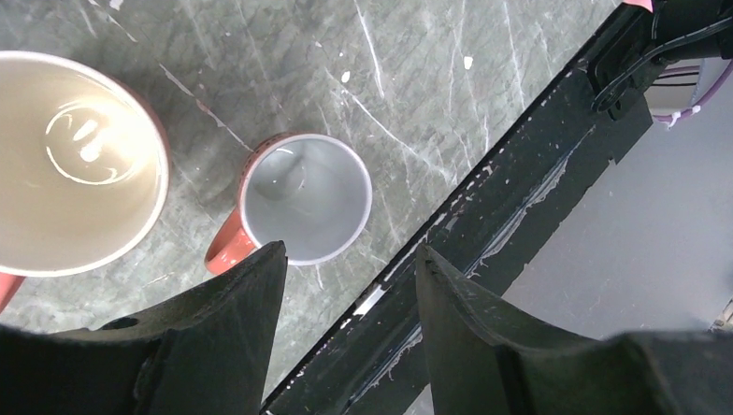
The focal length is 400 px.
### Figure out the depth difference between pixel (381, 300) and the closer pixel (70, 44)
Options: 0.080 m | 0.125 m
0.125 m

### Figure out the depth difference between pixel (267, 104) and the closer pixel (255, 247)
Options: 0.037 m | 0.052 m
0.052 m

### Figure out the depth difference between pixel (263, 177) and the closer pixel (194, 312)
Options: 0.430 m | 0.196 m
0.196 m

### Estimate the camera's range to pixel (95, 306).
Options: 0.256 m | 0.119 m
0.256 m

